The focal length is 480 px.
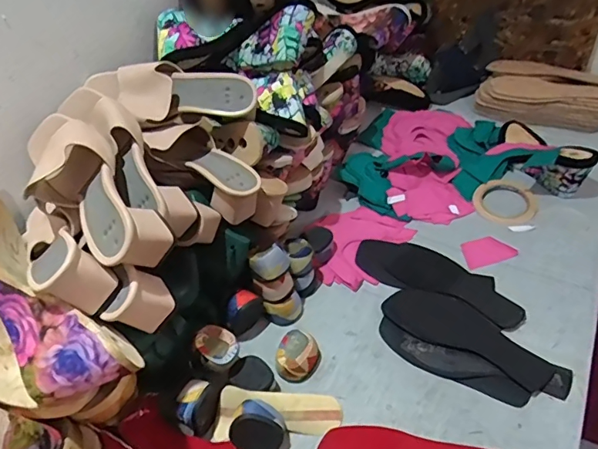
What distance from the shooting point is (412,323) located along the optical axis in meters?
0.669

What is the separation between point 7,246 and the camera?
512 mm

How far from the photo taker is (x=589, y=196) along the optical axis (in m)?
0.839

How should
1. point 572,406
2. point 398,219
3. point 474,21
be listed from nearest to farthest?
point 572,406, point 398,219, point 474,21

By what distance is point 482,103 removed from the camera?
1055mm

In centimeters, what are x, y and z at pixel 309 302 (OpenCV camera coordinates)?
(1.6, 11.8, 72.9)

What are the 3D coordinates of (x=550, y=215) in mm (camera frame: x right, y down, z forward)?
(423, -15, 815)

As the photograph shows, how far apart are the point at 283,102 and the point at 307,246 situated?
0.690 ft

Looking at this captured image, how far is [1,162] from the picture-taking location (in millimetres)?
596

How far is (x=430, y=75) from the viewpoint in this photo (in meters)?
1.144

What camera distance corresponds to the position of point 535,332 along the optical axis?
0.652 metres

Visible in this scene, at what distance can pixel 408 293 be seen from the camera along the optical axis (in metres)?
0.712

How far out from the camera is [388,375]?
0.616m

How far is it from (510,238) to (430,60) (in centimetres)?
54.0

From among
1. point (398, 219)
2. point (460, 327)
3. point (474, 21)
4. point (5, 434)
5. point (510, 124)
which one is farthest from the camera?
point (474, 21)

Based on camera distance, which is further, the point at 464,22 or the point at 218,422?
the point at 464,22

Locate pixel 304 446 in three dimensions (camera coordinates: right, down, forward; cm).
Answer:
(0.7, 25.9, 56.7)

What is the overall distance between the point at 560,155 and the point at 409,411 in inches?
20.70

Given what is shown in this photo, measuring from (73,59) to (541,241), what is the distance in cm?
73.7

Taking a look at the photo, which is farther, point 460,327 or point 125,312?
point 460,327

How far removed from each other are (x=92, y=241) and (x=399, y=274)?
17.49 inches

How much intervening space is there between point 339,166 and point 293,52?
0.823 feet

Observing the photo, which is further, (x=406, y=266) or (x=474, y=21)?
(x=474, y=21)
